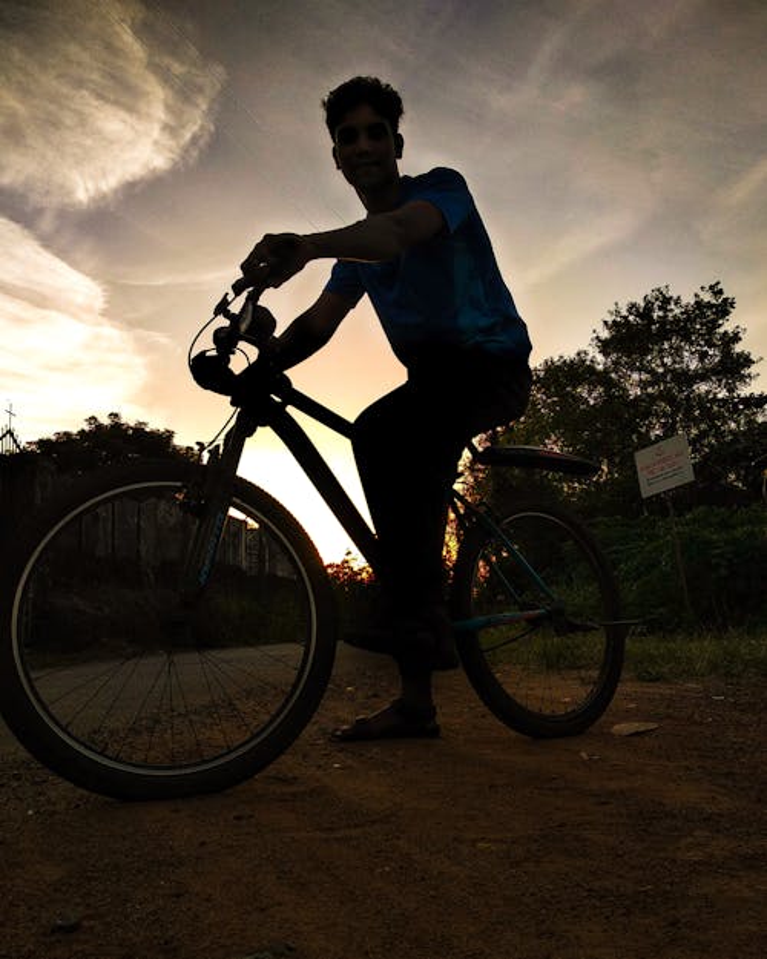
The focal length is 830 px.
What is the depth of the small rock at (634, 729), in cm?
308.0
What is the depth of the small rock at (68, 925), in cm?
139.3
